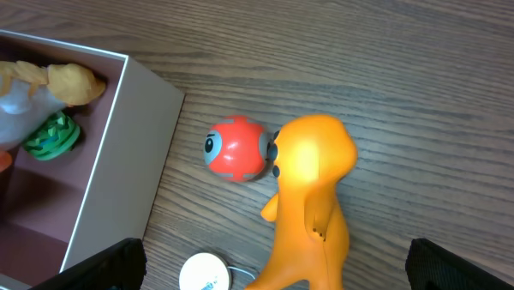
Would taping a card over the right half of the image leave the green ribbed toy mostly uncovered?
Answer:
yes
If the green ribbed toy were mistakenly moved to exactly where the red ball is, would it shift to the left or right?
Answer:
right
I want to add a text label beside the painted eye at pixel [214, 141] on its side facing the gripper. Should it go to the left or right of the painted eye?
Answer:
right
